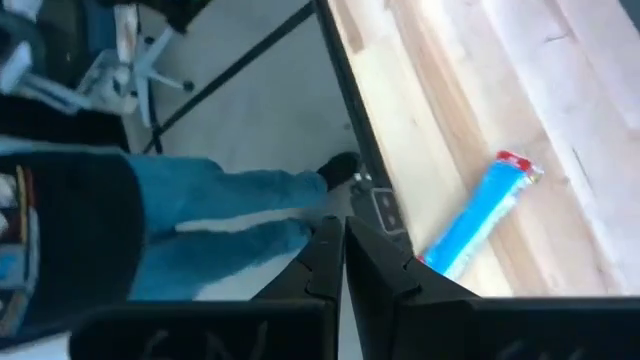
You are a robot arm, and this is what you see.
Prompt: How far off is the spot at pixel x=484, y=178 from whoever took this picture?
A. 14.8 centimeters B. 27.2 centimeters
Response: B.

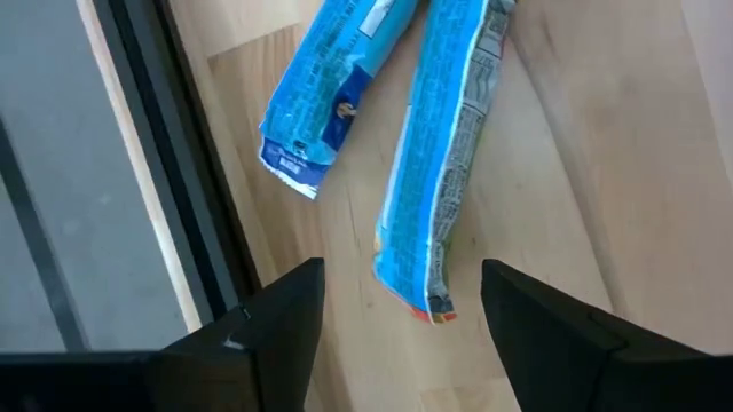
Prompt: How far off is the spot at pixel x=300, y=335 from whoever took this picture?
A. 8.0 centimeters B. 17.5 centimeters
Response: A.

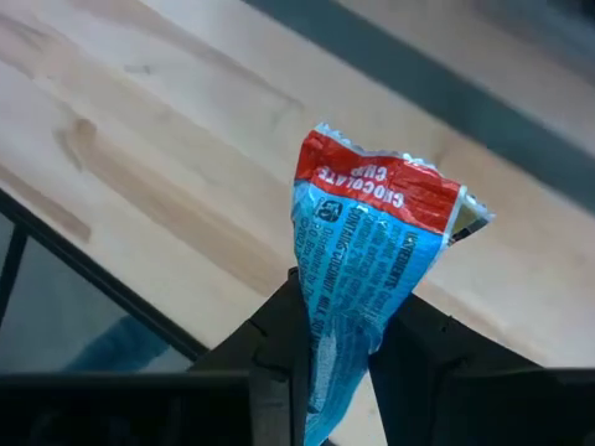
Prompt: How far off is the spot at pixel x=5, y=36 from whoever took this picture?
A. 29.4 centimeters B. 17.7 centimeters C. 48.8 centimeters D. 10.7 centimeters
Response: A.

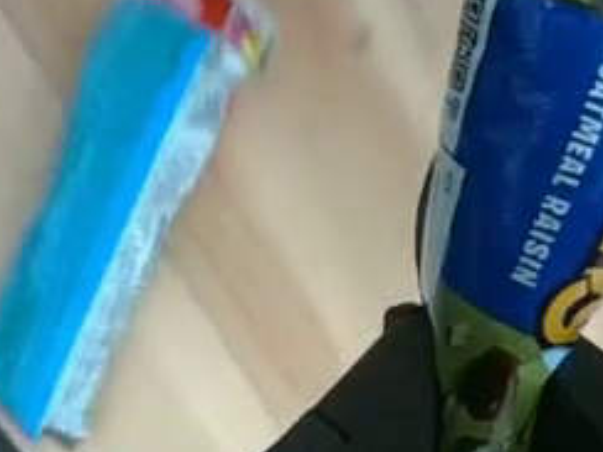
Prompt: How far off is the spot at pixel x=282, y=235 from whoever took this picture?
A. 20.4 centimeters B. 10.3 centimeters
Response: A.

